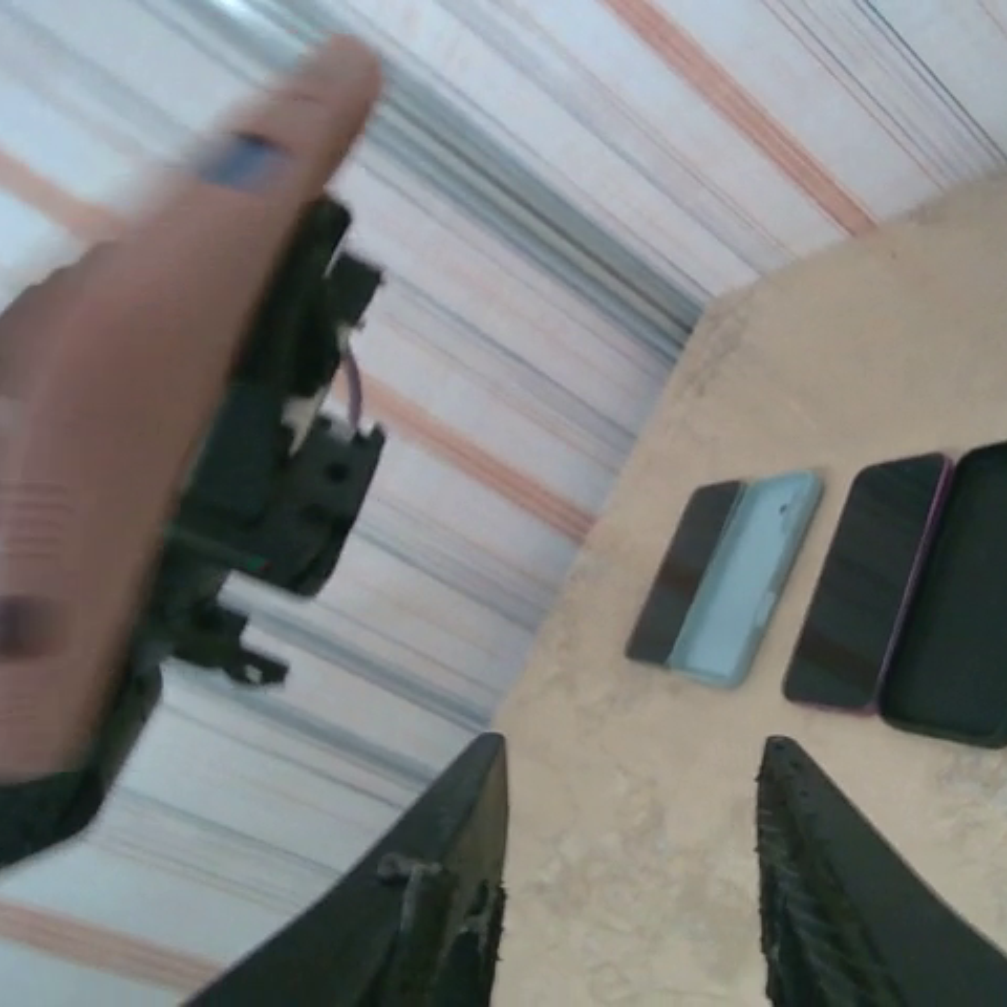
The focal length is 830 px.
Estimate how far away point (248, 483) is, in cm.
20.8
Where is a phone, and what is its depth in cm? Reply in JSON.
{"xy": [877, 550], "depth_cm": 44.3}
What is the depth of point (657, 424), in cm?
83.2
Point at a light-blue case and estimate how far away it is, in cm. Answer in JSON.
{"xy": [714, 649], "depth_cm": 52.6}
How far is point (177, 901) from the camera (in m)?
0.716
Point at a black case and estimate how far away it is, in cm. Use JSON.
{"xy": [961, 676], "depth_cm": 35.8}
